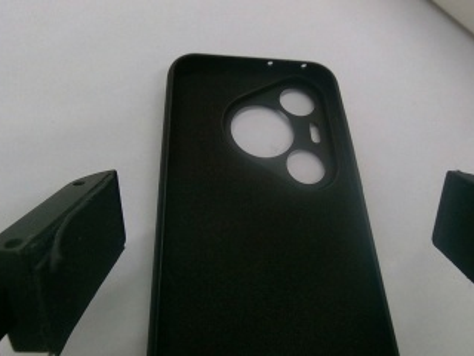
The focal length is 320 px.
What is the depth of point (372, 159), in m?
0.15
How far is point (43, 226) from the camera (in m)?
0.06
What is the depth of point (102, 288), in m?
0.11
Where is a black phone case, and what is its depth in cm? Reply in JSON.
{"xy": [268, 288], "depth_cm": 11.3}
